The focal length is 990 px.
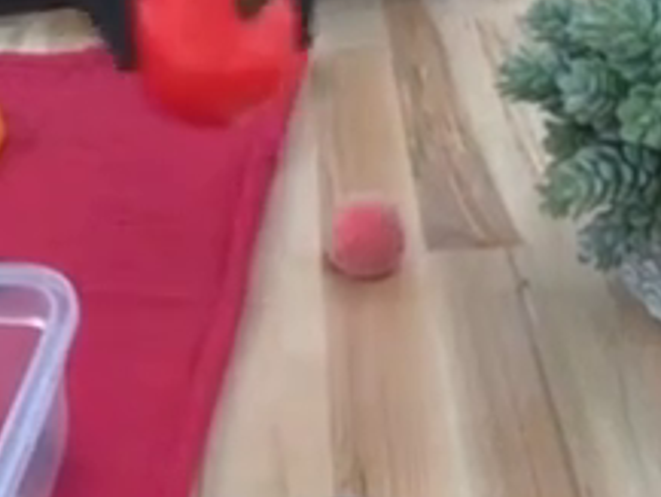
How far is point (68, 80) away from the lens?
0.561 metres

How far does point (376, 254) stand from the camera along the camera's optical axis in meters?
0.403

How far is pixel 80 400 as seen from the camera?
0.357 m

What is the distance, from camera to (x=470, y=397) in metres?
0.354

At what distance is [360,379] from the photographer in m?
0.364

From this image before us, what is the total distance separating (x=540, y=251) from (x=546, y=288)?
0.075 feet

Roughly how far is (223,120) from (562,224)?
6.79 inches

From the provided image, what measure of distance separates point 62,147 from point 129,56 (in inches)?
7.95

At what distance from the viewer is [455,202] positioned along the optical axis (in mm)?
450

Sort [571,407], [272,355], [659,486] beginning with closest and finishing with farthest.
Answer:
[659,486], [571,407], [272,355]

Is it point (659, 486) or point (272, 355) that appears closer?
point (659, 486)

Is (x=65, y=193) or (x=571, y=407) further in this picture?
(x=65, y=193)

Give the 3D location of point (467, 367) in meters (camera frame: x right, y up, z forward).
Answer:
(0.049, -0.044, 0.367)

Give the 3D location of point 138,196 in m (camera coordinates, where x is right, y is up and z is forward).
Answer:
(-0.091, 0.024, 0.463)

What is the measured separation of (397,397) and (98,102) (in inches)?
10.71

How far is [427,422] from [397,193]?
14.2 cm

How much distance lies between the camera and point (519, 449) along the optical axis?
13.19 inches

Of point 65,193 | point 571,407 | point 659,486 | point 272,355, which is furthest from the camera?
point 65,193

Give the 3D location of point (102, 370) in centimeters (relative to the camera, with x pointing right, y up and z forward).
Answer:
(-8.8, -4.7, 36.9)

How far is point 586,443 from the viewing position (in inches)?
13.21

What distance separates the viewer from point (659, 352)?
1.211 feet

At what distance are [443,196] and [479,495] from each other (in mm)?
169
